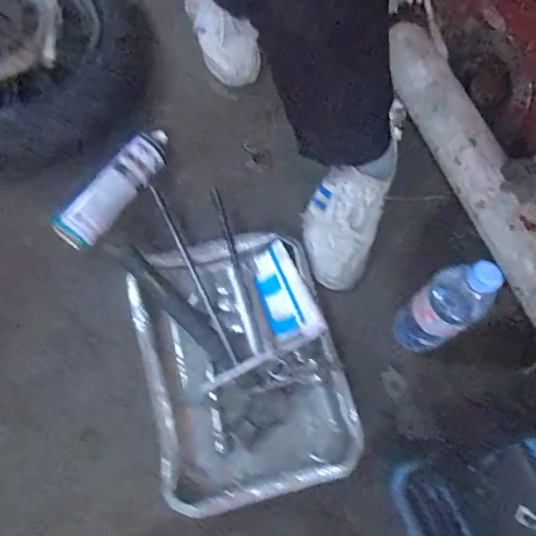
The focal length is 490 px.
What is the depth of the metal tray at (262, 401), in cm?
67.0
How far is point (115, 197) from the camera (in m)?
0.73
